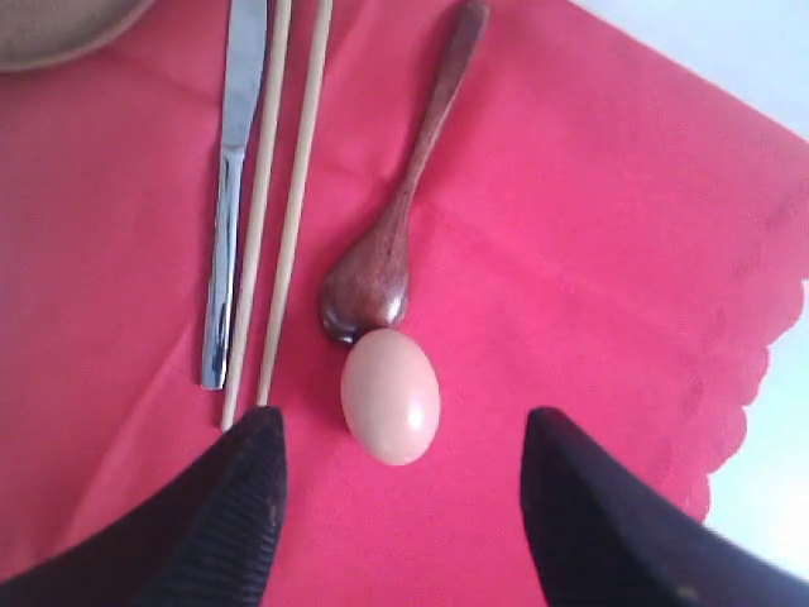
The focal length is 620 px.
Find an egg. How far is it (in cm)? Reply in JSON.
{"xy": [388, 382], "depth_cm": 25.3}
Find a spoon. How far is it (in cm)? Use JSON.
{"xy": [363, 296], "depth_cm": 27.8}
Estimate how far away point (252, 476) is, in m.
0.10
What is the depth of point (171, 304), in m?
0.28
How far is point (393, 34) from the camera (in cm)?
30.2
